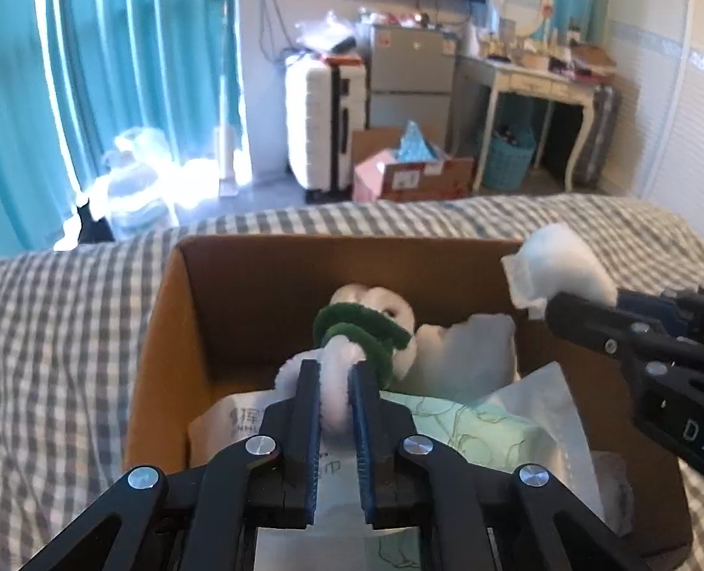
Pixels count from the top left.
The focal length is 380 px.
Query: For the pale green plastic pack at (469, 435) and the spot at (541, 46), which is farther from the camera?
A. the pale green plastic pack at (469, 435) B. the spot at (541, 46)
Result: B.
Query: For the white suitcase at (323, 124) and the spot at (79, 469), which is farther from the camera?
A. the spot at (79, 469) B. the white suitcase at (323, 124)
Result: B.
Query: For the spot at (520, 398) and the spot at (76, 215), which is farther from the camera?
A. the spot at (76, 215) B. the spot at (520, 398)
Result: A.
